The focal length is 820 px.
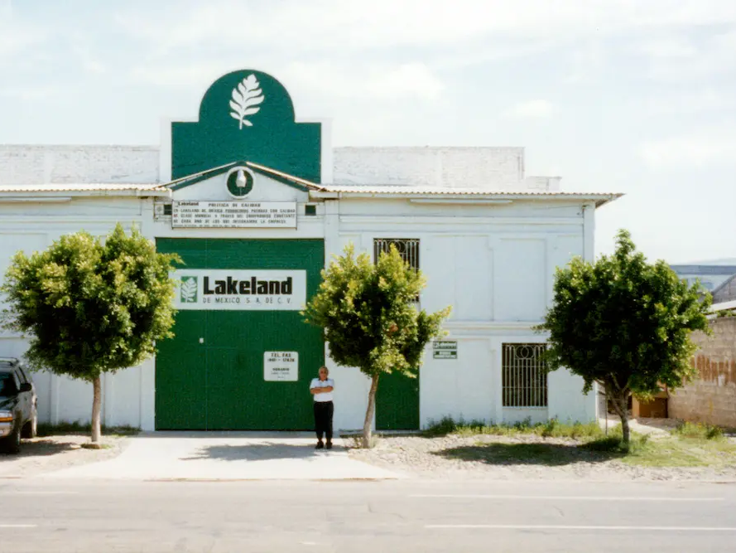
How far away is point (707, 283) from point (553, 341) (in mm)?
33179

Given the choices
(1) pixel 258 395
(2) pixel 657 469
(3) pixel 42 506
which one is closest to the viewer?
(3) pixel 42 506

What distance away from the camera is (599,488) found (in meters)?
13.8

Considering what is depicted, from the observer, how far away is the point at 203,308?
20275 millimetres

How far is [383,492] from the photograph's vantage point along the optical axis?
13266 mm

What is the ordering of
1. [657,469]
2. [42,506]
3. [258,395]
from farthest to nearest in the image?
[258,395] > [657,469] > [42,506]

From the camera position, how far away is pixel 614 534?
10.1 m

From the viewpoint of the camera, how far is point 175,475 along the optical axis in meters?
14.8

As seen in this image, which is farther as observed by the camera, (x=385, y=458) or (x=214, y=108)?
(x=214, y=108)

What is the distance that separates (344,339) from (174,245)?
5.84 metres

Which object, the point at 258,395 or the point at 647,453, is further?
the point at 258,395

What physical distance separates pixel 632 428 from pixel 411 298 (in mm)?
8373

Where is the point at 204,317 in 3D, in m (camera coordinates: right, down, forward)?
(-4.07, 1.01, 20.26)

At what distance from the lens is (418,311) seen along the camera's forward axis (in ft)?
66.3

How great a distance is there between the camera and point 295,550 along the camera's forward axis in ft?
29.9

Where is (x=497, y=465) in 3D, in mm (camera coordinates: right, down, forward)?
(2522, 3686, 15941)

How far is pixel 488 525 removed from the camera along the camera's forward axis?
10526mm

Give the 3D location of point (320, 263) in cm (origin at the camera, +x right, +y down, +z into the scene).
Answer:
(-118, -33, 2047)

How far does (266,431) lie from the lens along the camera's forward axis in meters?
20.1

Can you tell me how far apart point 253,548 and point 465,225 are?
12887 mm

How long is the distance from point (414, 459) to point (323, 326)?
3368mm

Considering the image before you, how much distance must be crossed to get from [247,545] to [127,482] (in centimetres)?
560
